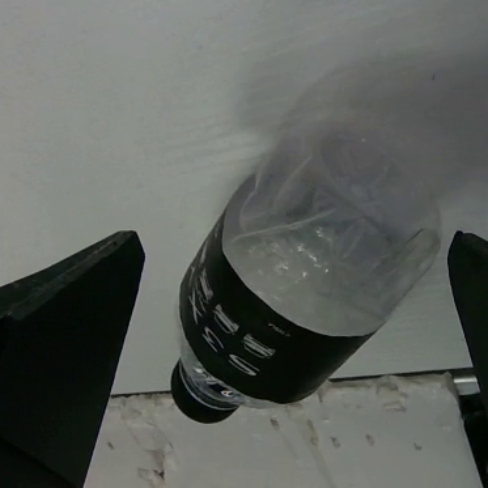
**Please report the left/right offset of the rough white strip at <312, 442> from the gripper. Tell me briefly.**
That's 0.010 meters right.

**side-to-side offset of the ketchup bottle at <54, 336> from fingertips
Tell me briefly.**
I can't spot any ketchup bottle.

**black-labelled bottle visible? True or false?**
True.

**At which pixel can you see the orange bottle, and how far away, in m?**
I can't answer that: there isn't an orange bottle in the photo.

